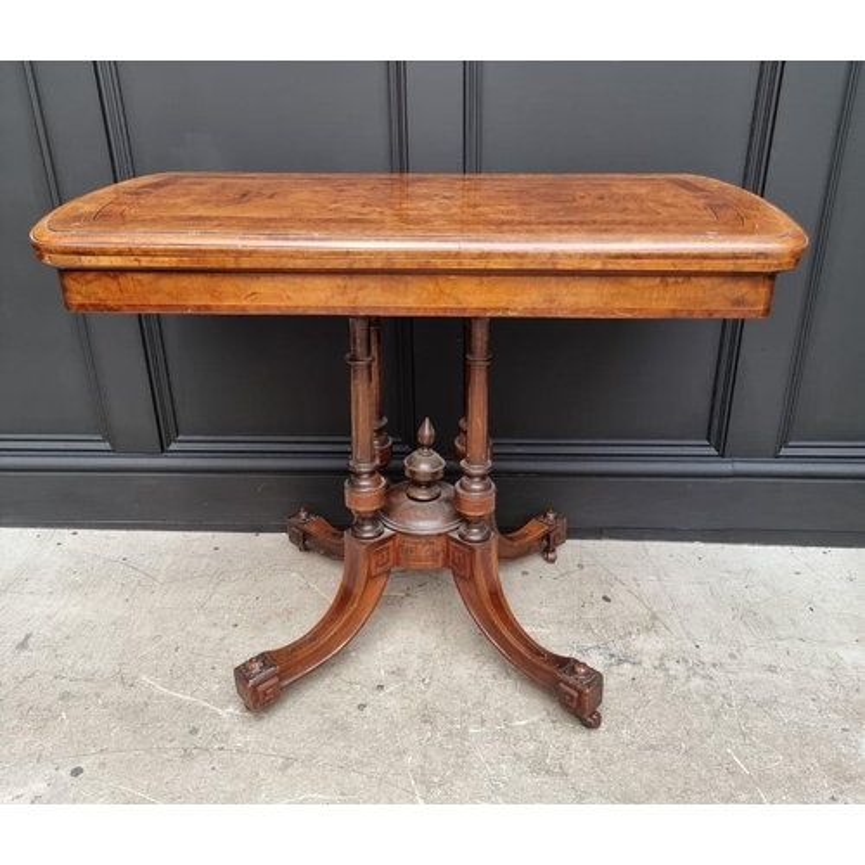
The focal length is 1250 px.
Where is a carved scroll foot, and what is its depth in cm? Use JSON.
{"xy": [512, 634], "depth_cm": 161.8}
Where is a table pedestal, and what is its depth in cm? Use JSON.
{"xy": [422, 538], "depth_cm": 162.8}
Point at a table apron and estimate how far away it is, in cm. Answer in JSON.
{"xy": [424, 296], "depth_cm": 134.4}
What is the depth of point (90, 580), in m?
1.843
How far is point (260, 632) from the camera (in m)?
1.727
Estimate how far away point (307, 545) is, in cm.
189.5
